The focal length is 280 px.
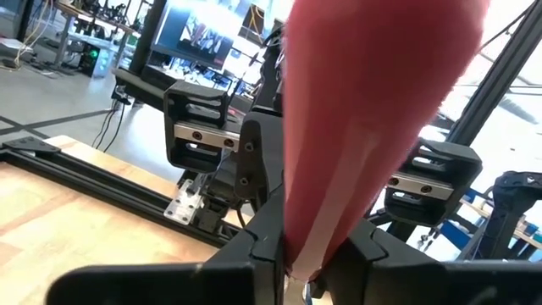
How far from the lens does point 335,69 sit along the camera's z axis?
42mm

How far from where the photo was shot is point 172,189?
0.635 metres

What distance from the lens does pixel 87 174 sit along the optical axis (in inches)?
20.55

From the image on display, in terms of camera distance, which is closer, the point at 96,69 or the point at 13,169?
the point at 13,169

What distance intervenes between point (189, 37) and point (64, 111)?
2640 mm

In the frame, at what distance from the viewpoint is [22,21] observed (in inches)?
143.76

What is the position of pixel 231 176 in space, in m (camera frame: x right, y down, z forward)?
(-0.076, 0.039, 0.503)

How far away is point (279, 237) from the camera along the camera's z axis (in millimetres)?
71

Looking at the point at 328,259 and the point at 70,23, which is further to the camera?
the point at 70,23

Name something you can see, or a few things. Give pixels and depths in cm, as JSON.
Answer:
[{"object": "pink handle", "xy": [372, 127], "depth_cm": 4.6}]

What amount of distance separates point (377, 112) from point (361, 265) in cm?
3.7

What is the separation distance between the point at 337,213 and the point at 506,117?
15.542ft

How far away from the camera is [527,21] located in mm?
466

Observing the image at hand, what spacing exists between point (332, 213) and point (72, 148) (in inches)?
27.11

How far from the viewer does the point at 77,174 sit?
505 millimetres

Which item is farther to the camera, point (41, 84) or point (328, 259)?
point (41, 84)

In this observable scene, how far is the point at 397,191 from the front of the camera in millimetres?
183

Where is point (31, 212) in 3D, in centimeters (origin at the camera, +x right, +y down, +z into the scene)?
(-35.4, 8.3, 39.8)
